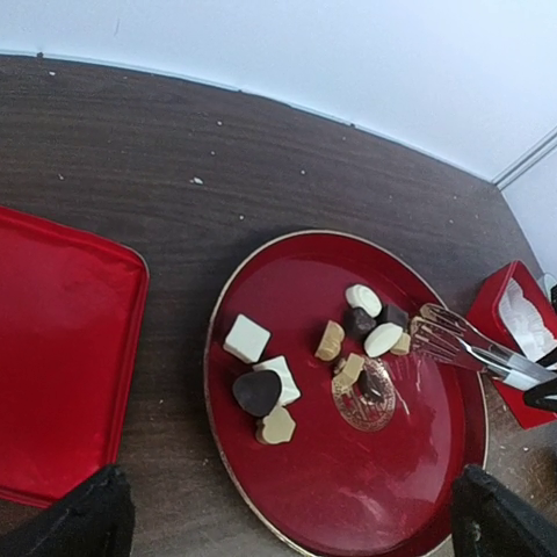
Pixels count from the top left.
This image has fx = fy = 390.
Want the red lid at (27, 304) farther from the image centre? Push it from which side, right or left?
(A) right (B) left
-> (A)
If an object at the centre and the red lid were listed from left to right, would the red lid be listed before or after the centre object?
(A) before (B) after
-> (A)
